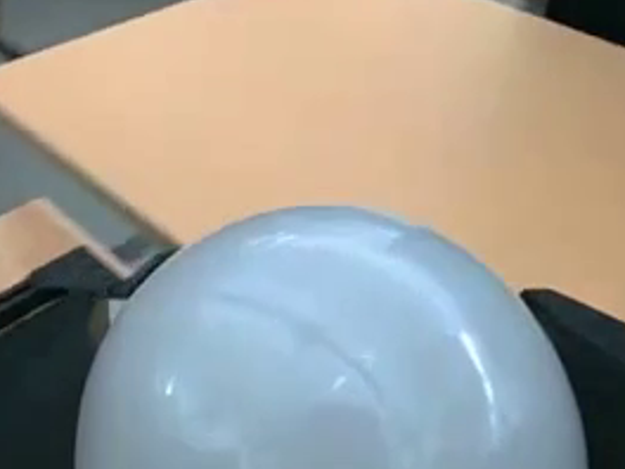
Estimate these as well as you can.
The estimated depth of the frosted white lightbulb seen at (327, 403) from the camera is 0.074 meters.
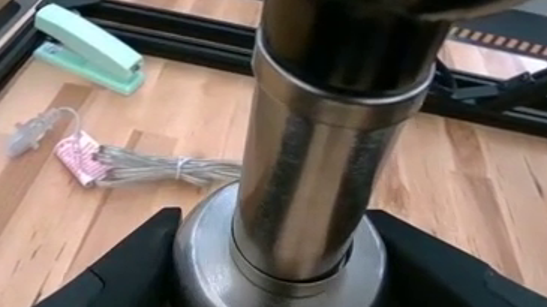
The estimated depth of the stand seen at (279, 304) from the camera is 0.080 meters.
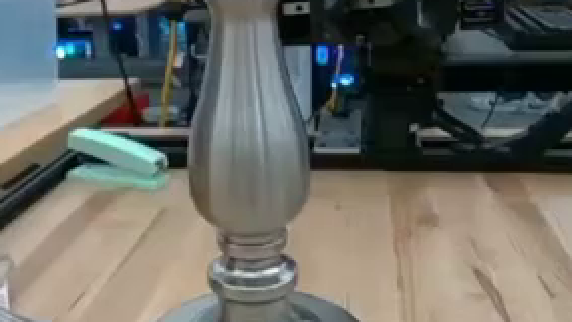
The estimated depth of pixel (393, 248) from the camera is 0.542 meters.
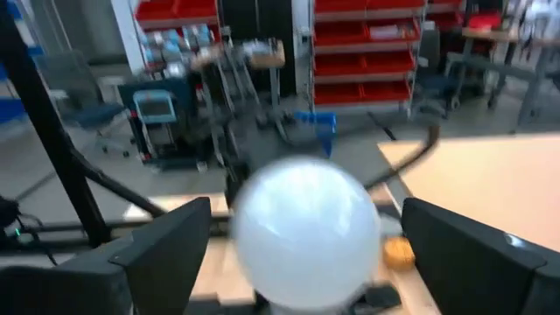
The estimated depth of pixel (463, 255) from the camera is 0.076 meters.
